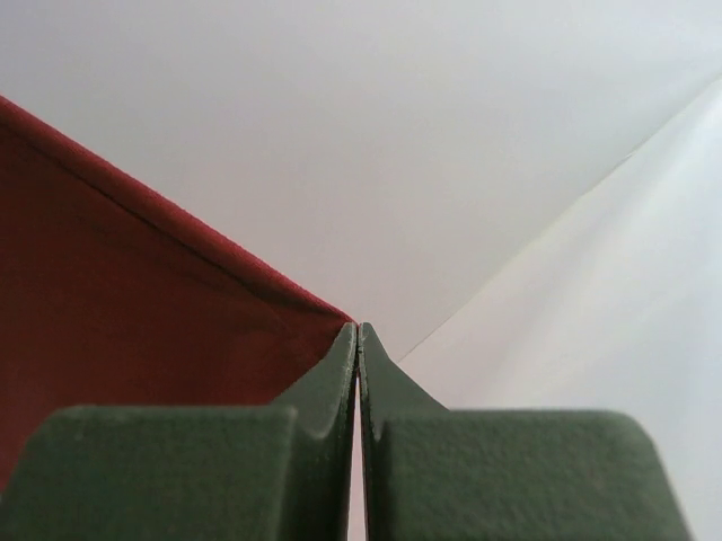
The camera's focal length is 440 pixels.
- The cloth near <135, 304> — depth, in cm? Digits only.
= 16.3
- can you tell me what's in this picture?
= a dark two-fingered gripper is at the edge of a piece of dark red fabric, with plain white surfaces behind it.
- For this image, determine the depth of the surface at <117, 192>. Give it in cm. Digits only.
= 15.1
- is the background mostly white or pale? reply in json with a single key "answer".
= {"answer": "yes"}
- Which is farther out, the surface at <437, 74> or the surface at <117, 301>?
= surface at <437, 74>
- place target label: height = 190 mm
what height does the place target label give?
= 190 mm
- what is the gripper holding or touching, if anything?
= it looks to be at the corner of a dark red piece of fabric, touching or pinching it.
